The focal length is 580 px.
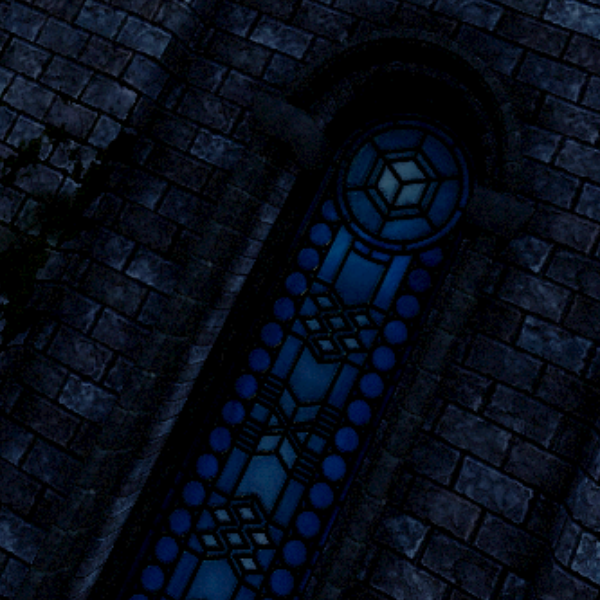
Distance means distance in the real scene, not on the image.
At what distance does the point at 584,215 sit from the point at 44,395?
3.04 m

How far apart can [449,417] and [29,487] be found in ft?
7.35

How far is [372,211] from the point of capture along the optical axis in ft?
11.5

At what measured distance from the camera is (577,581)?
97.9 inches

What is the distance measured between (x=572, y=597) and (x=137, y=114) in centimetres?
314

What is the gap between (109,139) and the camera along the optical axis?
3195mm

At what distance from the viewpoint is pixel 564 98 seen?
2.77 m

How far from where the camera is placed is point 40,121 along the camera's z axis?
3277mm

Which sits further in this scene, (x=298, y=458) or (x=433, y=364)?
(x=298, y=458)

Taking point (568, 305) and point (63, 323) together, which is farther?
point (63, 323)

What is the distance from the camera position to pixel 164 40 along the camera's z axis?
123 inches

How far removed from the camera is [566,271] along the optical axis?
2.76 m

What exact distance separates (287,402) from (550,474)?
5.01 ft

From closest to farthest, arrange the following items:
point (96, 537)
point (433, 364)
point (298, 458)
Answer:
point (433, 364) < point (96, 537) < point (298, 458)

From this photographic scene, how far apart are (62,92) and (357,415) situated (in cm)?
244

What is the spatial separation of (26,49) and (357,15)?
1861mm

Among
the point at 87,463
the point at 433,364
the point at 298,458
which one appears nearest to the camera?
the point at 433,364

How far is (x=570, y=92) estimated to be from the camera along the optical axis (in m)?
2.76

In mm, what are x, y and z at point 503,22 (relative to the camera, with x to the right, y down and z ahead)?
(1123, -1534, 2861)

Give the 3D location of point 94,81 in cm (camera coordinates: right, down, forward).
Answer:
(-110, -120, 320)

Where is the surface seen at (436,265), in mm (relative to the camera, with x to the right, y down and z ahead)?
(829, -211, 3381)

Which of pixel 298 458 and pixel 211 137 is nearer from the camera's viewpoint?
pixel 211 137

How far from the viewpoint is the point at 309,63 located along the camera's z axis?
9.45 ft
